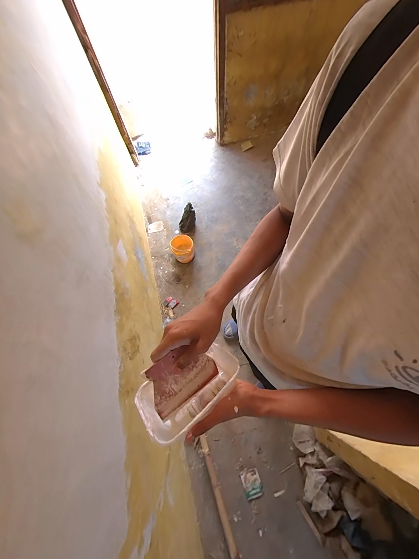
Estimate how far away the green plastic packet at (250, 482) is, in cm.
120.1
